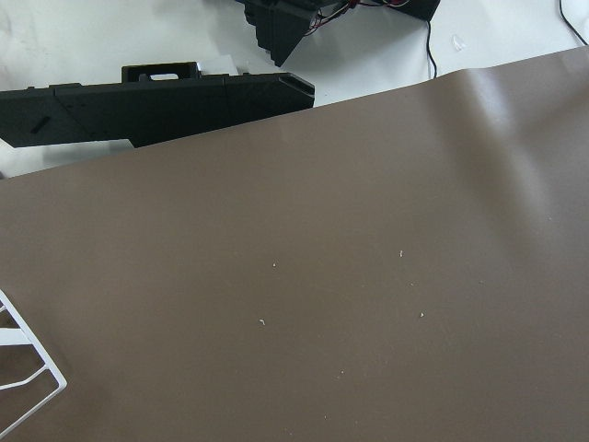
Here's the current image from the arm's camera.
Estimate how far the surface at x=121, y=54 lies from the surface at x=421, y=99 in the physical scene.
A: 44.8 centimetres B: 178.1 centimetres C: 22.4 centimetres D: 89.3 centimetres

A

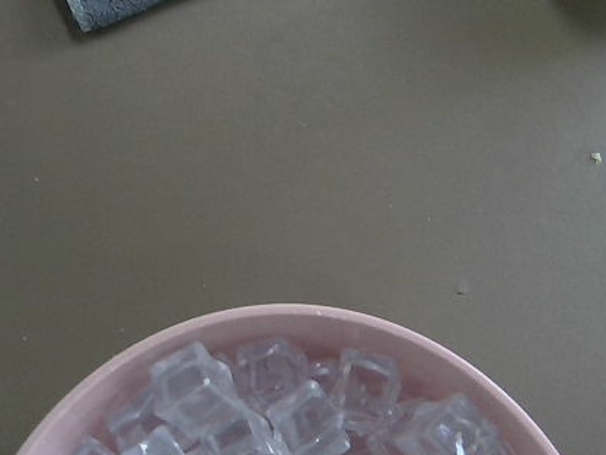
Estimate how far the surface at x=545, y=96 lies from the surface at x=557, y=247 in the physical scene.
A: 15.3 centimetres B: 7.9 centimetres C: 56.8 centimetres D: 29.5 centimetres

B

